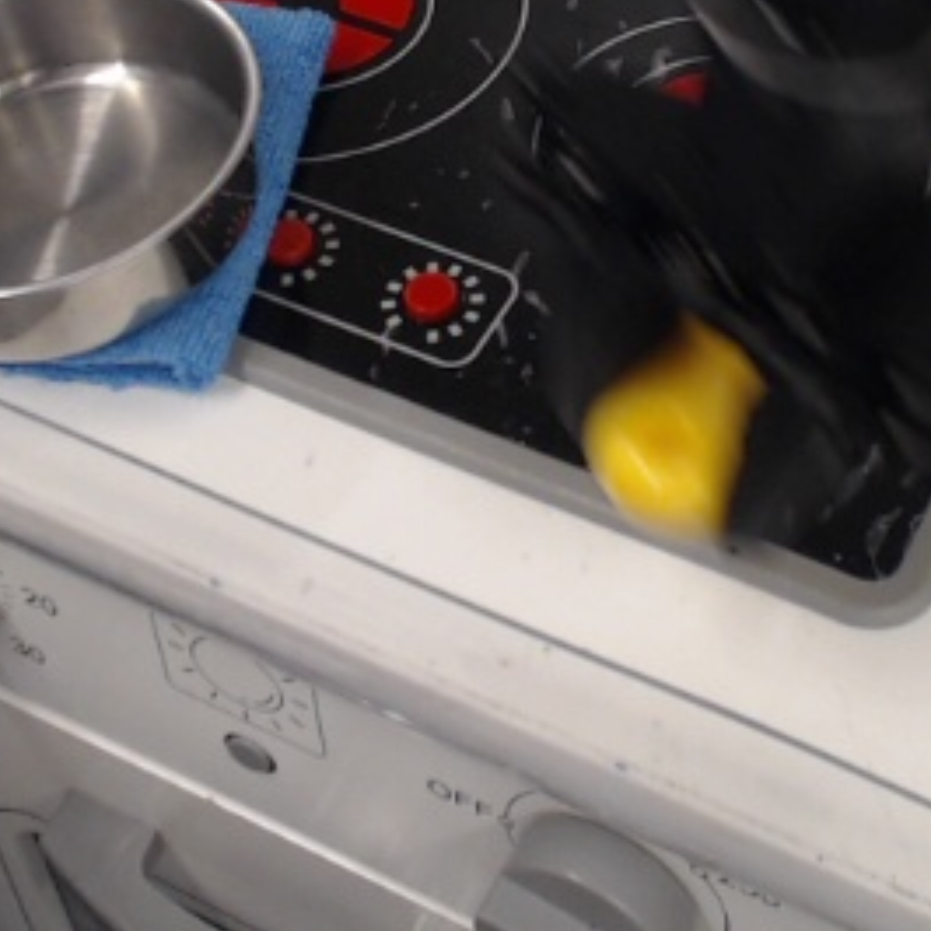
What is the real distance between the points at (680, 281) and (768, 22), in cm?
7.1
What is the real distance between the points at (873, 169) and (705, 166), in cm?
2.7
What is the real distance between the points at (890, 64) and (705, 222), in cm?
5.0
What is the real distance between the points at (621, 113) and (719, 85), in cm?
3.4
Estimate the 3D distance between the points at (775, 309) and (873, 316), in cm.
2.7
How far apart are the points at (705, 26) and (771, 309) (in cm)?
6.2
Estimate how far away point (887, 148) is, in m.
0.34
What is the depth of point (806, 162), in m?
0.33
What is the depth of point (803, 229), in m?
0.33
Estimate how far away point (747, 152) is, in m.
0.33
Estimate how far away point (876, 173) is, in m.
0.34
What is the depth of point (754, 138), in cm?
33.0
